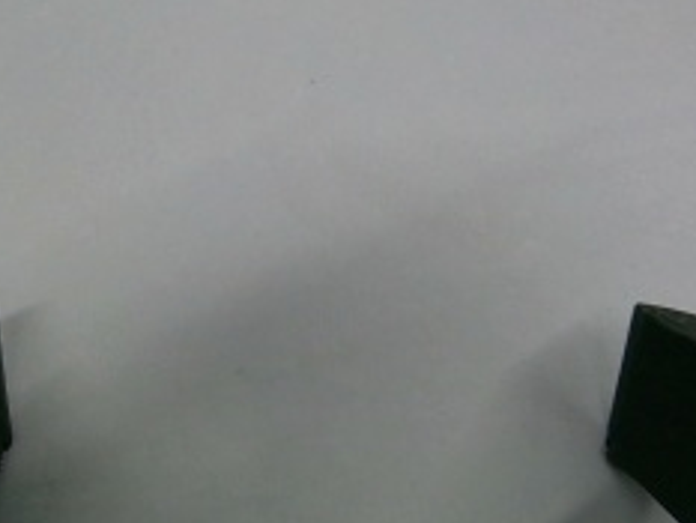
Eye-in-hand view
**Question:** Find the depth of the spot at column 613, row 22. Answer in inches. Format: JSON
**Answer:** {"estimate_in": 5.9}

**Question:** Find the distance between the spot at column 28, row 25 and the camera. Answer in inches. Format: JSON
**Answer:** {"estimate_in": 5.3}

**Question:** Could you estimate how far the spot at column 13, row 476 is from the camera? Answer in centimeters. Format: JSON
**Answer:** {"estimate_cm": 9.1}

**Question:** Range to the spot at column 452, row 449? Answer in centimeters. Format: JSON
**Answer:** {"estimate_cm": 10.2}

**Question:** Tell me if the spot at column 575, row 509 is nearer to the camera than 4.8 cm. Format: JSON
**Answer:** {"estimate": false}

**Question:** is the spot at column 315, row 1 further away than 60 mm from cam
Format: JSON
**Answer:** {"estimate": true}

